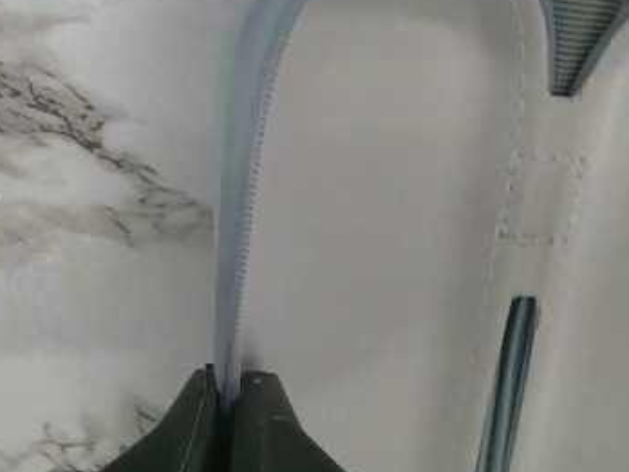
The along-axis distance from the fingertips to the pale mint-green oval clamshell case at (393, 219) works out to 38 mm.
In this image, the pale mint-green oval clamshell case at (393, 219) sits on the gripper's right.
